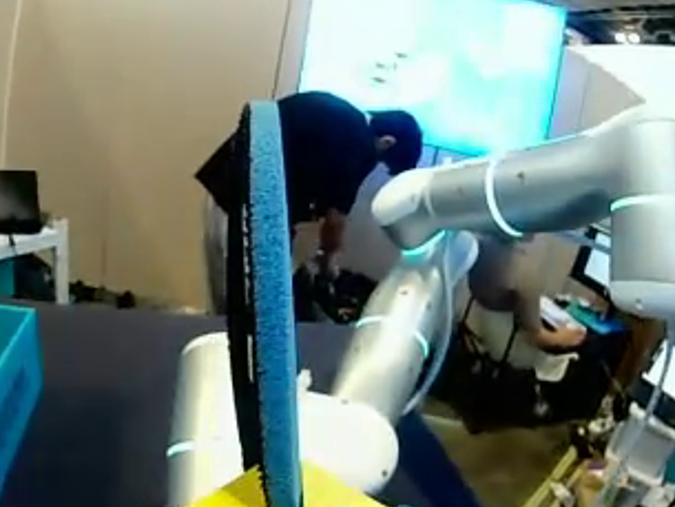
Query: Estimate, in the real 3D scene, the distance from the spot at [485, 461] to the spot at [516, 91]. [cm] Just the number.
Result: 151.8
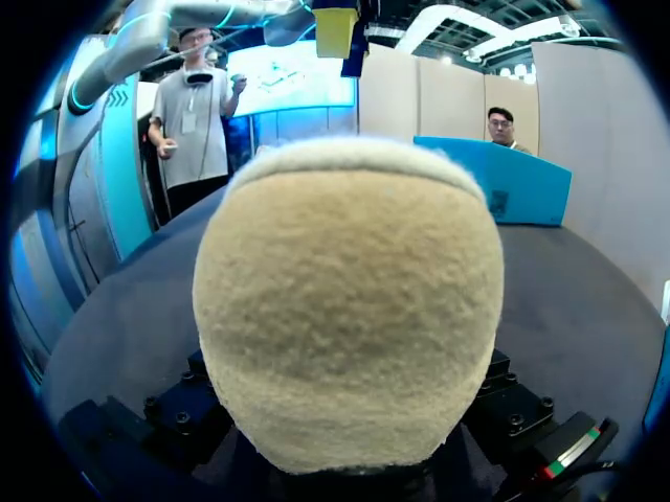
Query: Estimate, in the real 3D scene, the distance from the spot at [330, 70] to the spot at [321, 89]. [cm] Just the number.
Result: 19.0
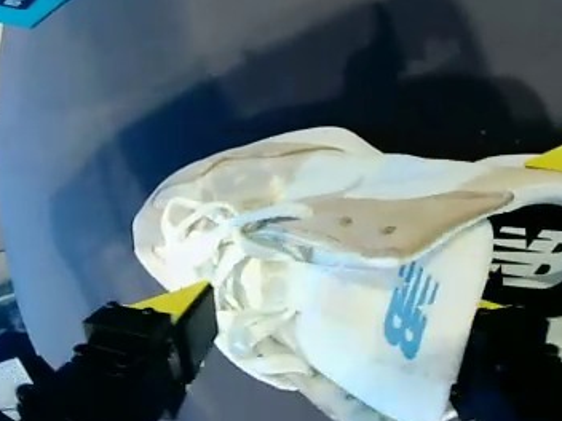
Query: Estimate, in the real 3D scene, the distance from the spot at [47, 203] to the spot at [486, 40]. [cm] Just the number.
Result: 50.3
